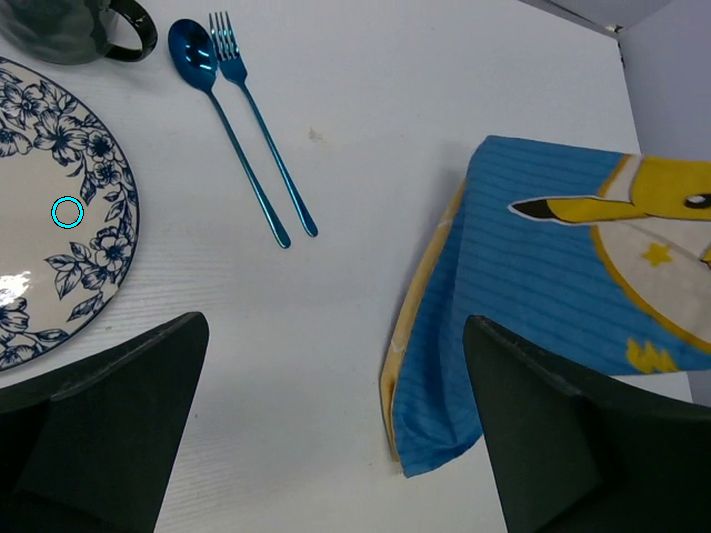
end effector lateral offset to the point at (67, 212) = Left: 199 mm
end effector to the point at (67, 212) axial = 147 mm
